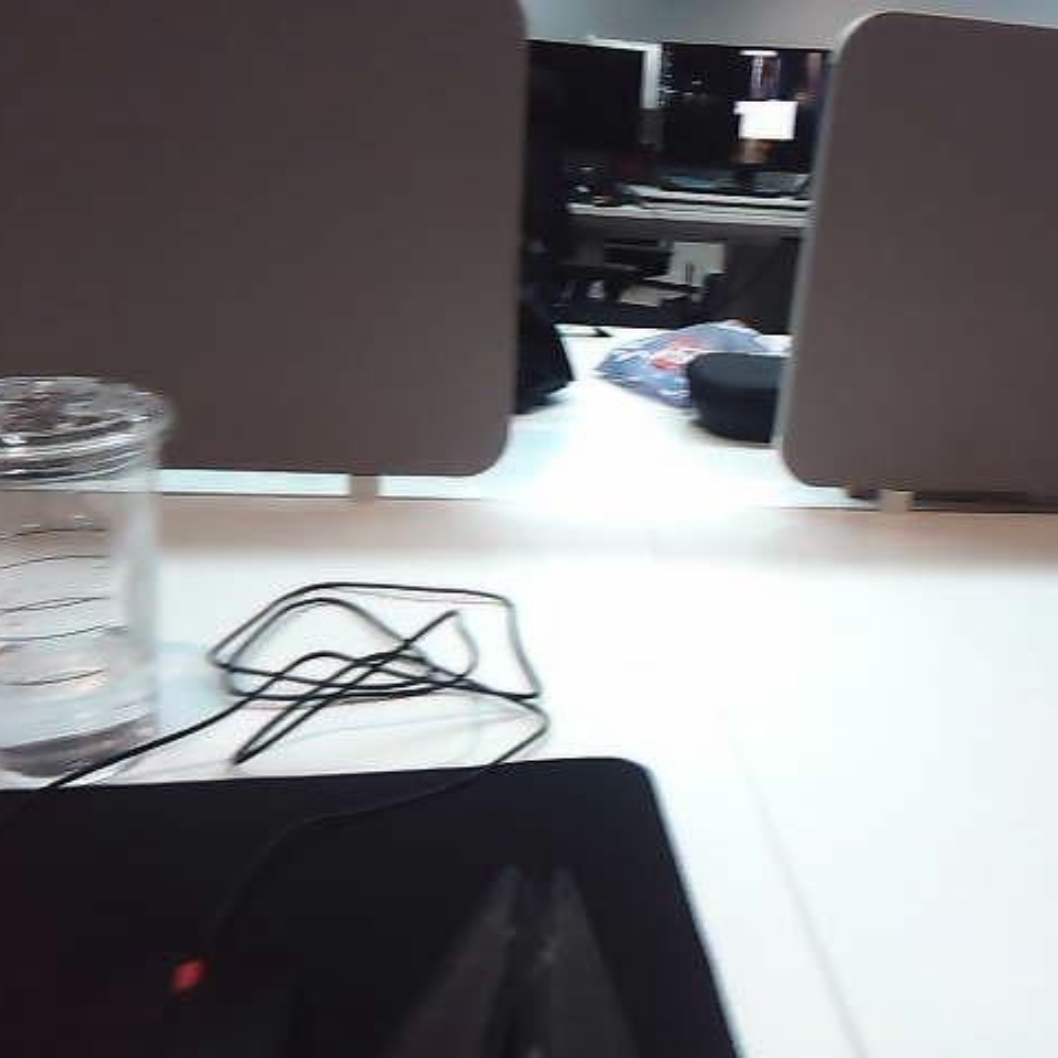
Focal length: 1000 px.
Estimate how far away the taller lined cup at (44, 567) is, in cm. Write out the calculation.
Actual size ≈ 15.5 cm
Endpoints: (44, 378), (44, 776)
Apparent size = 776 - 378 = 398 px
Depth = focal length * actual size / apparent size = 1000 * 15.5 / 398 = 38.9 cm
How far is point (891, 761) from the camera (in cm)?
46.4
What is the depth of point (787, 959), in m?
0.346
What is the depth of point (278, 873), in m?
0.357
